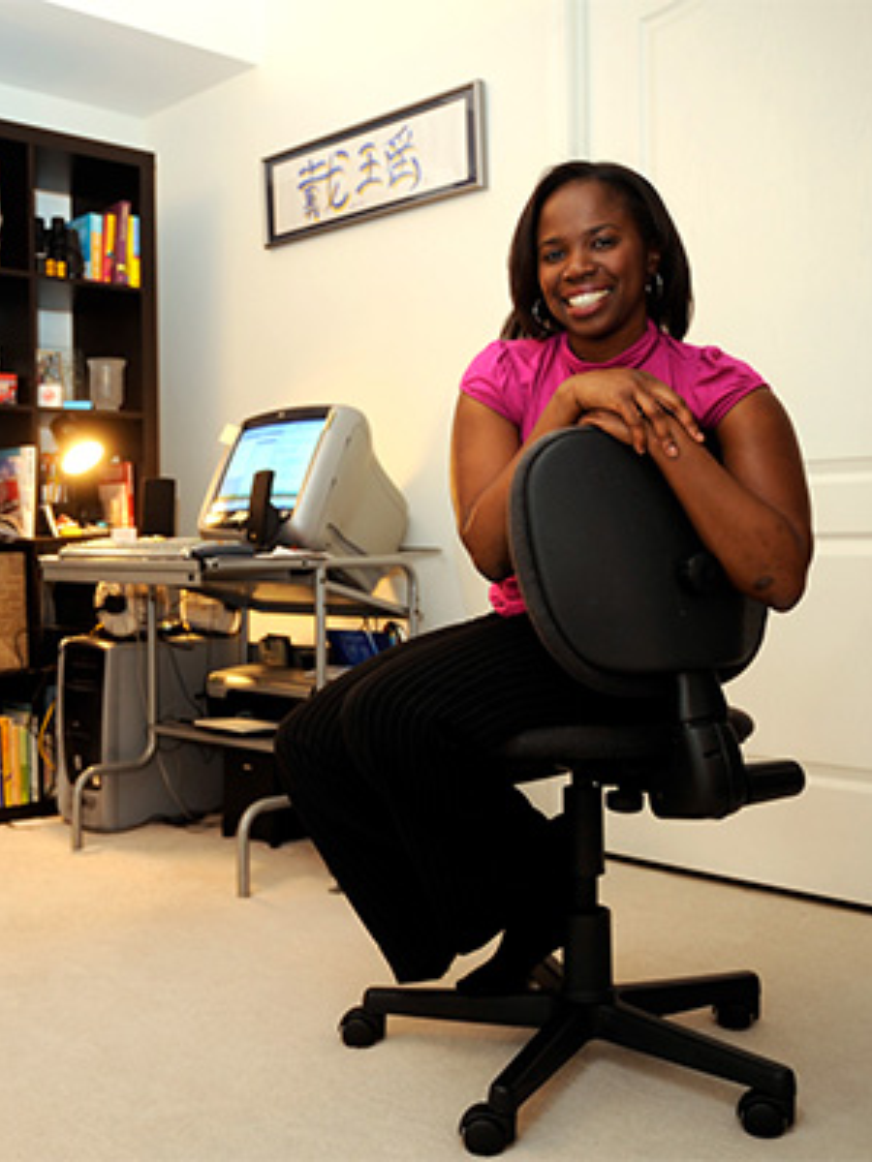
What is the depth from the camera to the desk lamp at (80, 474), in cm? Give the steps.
Edge pixels: (85, 414), (83, 522)
Actual size across the line of sight ≈ 30.1 cm
Size in pixels = √((85 − 83)² + (522 − 414)²) = 108 px
Focal length ≈ 1280 px
Distance = focal length × actual size ÷ size in pixels = 1280 × 30.1 ÷ 108 = 356.7 cm
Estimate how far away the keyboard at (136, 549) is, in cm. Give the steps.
Edge pixels: (60, 548), (203, 547)
Actual size across the line of sight ≈ 30.9 cm
Size in pixels = √((203 − 60)² + (548 − 547)²) = 143 px
Distance = focal length × actual size ÷ size in pixels = 1280 × 30.9 ÷ 143 = 276.6 cm
